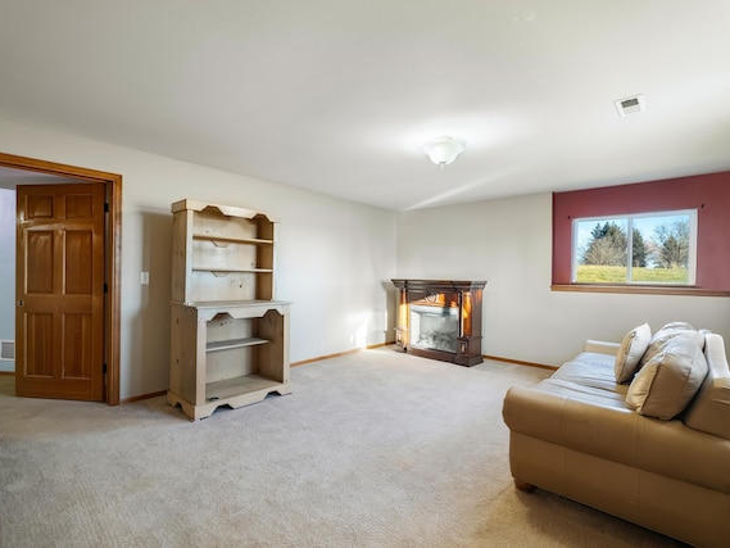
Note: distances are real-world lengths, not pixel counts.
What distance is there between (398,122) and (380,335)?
3935mm

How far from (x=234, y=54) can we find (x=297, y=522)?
2347 mm

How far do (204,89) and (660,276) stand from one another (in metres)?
4.87

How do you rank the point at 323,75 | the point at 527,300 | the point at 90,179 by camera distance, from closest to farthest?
the point at 323,75 → the point at 90,179 → the point at 527,300

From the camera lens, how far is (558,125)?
8.61ft

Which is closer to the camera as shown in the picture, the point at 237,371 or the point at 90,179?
the point at 90,179

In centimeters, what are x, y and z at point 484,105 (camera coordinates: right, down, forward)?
(77, -110, 234)

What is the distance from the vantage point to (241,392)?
3232mm

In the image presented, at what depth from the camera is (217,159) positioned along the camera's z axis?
3421 millimetres

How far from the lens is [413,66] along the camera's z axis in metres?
1.89

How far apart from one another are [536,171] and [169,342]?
411 cm

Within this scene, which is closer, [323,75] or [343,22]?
[343,22]

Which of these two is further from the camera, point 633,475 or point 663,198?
point 663,198

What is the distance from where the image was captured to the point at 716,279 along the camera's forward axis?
3767mm

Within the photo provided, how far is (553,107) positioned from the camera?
2.34 metres

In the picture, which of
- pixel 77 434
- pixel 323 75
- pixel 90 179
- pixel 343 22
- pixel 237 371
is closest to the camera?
pixel 343 22

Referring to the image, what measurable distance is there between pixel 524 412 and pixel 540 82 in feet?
6.01

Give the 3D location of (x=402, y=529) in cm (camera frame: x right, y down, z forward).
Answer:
(17, 119, 166)

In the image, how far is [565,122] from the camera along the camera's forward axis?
2.58 meters

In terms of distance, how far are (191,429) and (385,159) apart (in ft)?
9.40

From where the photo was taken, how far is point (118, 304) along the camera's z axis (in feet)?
10.1

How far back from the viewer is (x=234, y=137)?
2.87 m

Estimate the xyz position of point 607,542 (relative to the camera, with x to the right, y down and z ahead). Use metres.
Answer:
(1.08, 1.20, 1.63)
